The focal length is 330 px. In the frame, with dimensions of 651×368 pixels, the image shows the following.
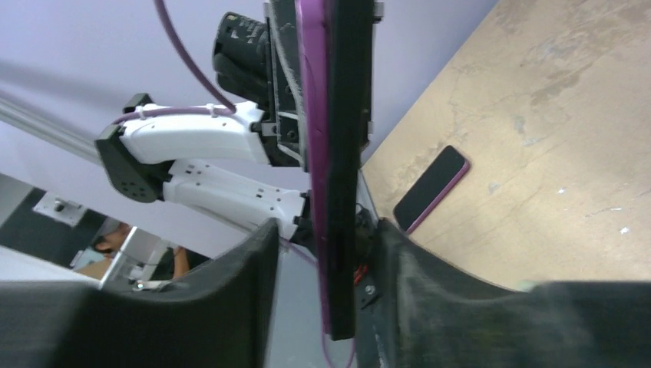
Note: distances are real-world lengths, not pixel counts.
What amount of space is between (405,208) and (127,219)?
33.93 inches

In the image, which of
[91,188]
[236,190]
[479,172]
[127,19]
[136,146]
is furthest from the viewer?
[91,188]

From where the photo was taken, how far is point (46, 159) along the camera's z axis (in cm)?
85.7

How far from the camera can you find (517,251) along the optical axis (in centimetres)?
35.1

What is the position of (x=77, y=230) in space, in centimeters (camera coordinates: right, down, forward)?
(-82.3, 13.2, 106.5)

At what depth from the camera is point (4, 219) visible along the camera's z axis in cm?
98.6

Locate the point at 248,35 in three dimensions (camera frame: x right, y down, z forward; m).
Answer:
(-0.071, -0.131, 0.281)

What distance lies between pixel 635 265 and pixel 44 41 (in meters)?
0.92

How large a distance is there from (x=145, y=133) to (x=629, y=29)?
0.55 metres

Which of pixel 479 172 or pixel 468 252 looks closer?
pixel 468 252

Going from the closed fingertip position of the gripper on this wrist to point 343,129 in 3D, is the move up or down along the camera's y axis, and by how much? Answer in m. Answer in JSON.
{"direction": "up", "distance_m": 0.033}

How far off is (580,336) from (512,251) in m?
0.37

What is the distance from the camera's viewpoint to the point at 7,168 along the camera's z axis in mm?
903

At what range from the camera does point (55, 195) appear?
959 mm

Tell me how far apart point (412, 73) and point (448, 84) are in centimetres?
10.0

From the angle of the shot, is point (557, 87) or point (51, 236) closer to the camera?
point (557, 87)

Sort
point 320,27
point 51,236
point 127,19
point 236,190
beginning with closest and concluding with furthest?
1. point 320,27
2. point 236,190
3. point 127,19
4. point 51,236

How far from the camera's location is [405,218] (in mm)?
527

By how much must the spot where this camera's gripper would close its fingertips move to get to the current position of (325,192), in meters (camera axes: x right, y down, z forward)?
(0.000, -0.014, -0.041)

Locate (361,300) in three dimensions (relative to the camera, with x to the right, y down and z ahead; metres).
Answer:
(0.047, 0.172, 0.518)

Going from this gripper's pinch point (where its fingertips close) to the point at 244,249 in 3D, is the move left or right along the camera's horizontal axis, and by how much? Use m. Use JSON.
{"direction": "left", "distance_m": 0.025}

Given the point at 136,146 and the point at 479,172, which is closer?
the point at 136,146

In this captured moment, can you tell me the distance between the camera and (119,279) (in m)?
1.15

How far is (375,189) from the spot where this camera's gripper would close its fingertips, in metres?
0.53

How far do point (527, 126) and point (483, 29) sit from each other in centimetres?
29.3

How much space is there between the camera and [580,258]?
0.29m

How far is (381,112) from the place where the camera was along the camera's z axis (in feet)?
2.42
